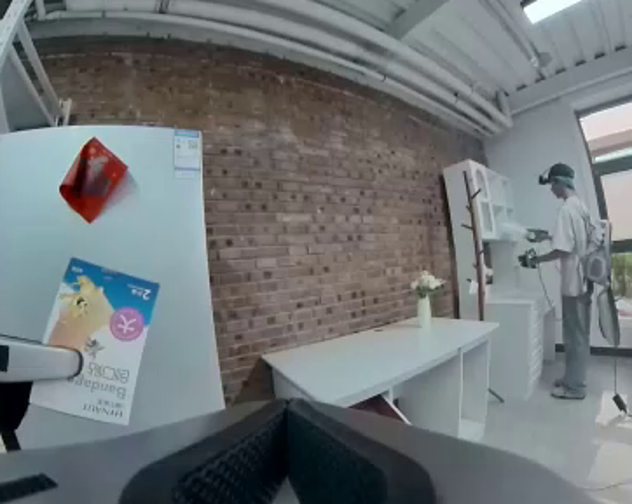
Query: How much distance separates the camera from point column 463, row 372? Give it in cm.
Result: 143.3 centimetres
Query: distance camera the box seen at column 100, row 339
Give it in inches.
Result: 6.7 inches
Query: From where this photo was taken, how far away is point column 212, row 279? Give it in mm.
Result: 1145 millimetres
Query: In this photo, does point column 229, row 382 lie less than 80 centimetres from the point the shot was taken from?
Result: no
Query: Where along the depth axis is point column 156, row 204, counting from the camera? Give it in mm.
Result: 539 millimetres
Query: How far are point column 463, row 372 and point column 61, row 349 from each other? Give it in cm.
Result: 183.1 centimetres
